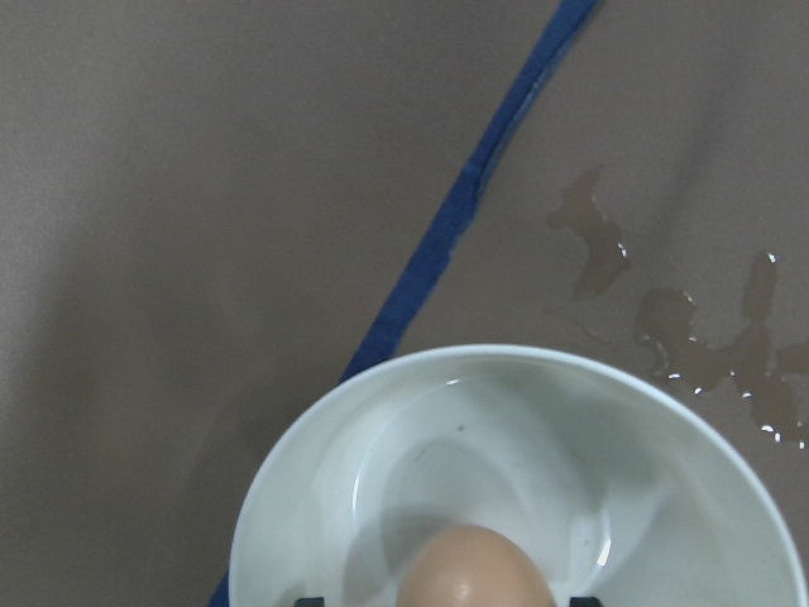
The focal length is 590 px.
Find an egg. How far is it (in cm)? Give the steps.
Pixel: (479, 570)
Opposite edges: (410, 566), (536, 566)
Apparent size = 536 - 410 = 126 px
Actual size ≈ 3.5 cm
Distance = focal length × actual size / apparent size = 590 × 3.5 / 126 = 16.4 cm
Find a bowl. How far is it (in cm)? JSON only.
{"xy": [381, 419], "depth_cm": 16.6}
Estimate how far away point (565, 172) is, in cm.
15.5
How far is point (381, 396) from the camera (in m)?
0.163
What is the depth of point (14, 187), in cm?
18.5
